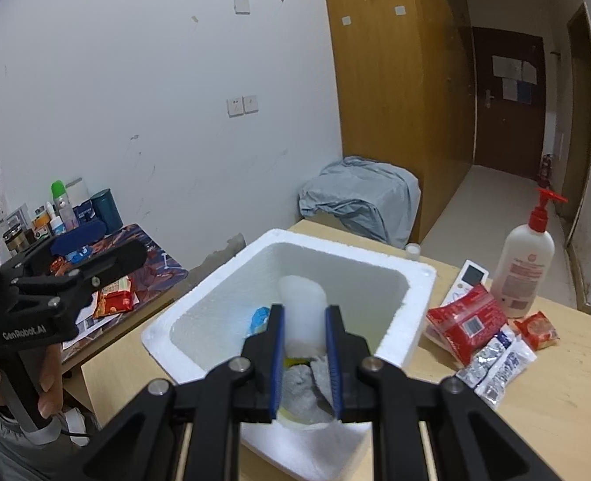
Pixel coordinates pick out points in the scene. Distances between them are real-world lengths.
Operator: Between the point at (518, 182) and the point at (495, 403), how far is it? Round it. Don't use digits.
Robot: Three hundred sixty-seven centimetres
Operator: What's the camera's distance to the point at (518, 182)? Round it. Don't use digits.
Robot: Two hundred fifty-four centimetres
Operator: Which is the more faraway one, the point at (328, 216) or the point at (259, 110)?
Robot: The point at (328, 216)
Operator: How much more distant than the point at (276, 17) is the point at (368, 73)? Round it. Don't use digits.
Robot: Thirty-one centimetres
Operator: Okay, the point at (452, 208) versus the point at (495, 403): which one's closer to the camera?
Robot: The point at (495, 403)
Operator: Can you measure the point at (452, 208) to the point at (259, 110)? Round it. Don't use digits.
Robot: One hundred ninety-one centimetres
Operator: Between the point at (328, 216) and the point at (368, 73), how far is it? Round it. Don't use digits.
Robot: Ninety-two centimetres
